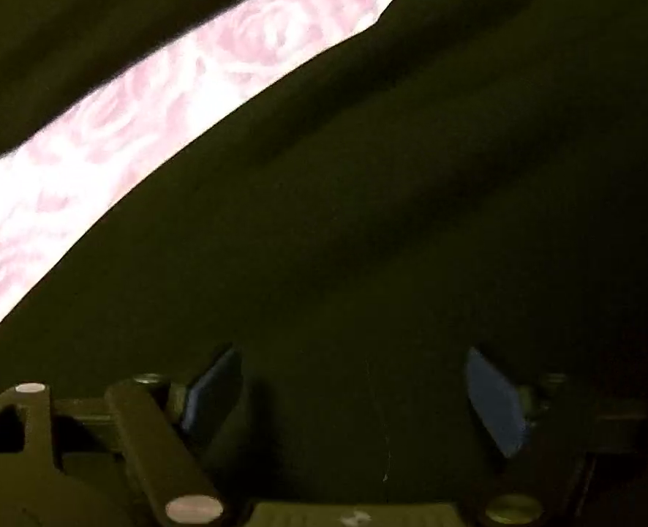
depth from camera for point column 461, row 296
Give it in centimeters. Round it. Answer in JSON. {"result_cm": 19}
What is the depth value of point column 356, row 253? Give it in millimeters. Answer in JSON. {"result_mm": 201}
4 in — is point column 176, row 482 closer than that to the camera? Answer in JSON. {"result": true}
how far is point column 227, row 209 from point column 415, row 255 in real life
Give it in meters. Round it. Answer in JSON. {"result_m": 0.08}
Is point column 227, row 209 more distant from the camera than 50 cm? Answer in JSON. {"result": false}
